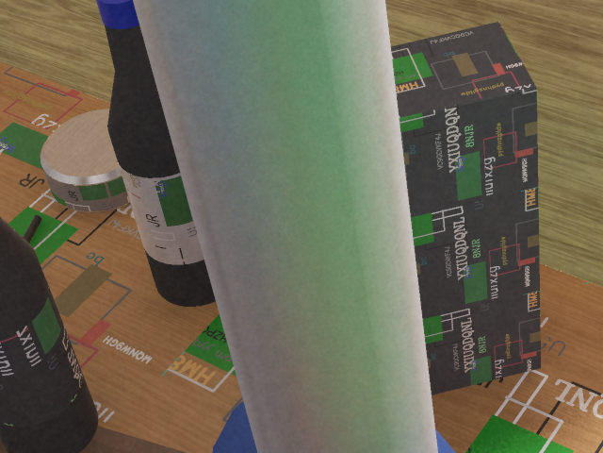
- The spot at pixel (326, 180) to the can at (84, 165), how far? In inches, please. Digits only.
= 21.3
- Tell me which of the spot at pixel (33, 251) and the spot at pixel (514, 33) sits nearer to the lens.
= spot at pixel (33, 251)
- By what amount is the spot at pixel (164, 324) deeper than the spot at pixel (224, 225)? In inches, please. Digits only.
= 16.4
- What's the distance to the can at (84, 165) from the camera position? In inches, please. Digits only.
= 36.7
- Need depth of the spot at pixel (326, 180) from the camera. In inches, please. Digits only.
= 16.4
